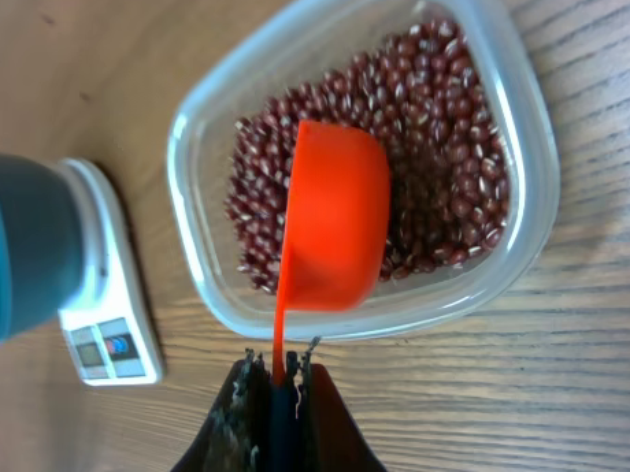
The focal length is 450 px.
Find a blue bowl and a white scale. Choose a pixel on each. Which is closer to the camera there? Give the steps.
Blue bowl: at (17, 233), depth ≈ 32.1 cm
White scale: at (102, 315), depth ≈ 40.5 cm
Comparison: 32.1 < 40.5
Closer: blue bowl
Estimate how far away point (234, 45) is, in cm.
28.4
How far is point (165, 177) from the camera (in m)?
0.353
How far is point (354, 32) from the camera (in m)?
0.165
